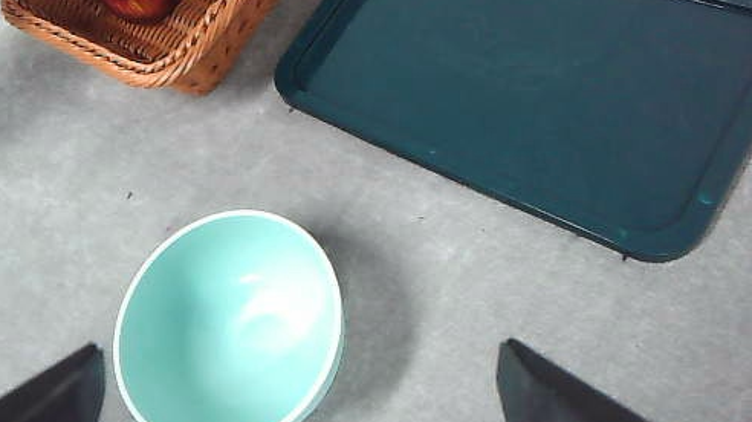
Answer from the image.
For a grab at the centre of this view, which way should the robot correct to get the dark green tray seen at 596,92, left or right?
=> right
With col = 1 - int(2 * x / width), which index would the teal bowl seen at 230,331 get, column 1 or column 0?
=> column 1
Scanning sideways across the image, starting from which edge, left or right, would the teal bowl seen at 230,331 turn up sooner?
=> left
